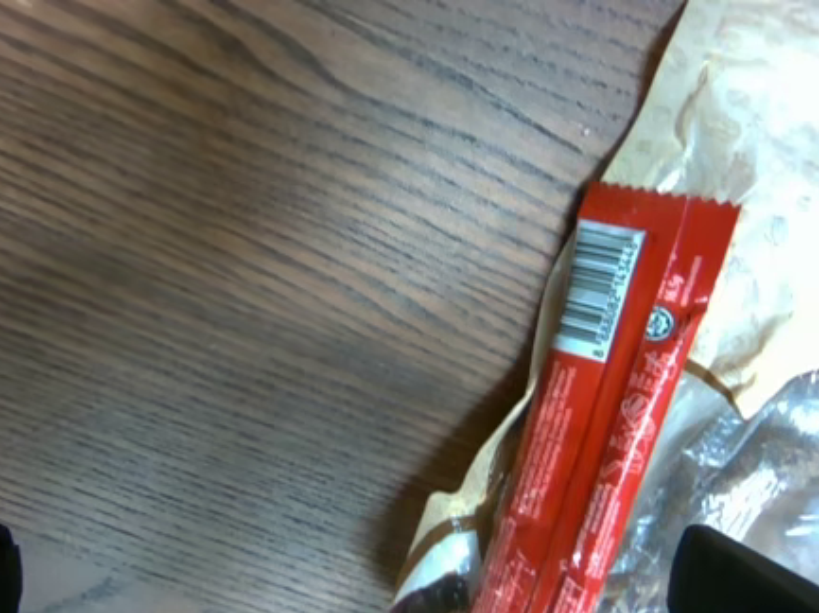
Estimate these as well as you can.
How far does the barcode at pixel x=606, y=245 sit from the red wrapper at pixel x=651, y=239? 1.0 cm
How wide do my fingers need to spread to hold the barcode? 1.3 cm
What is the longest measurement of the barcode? 3.2 cm
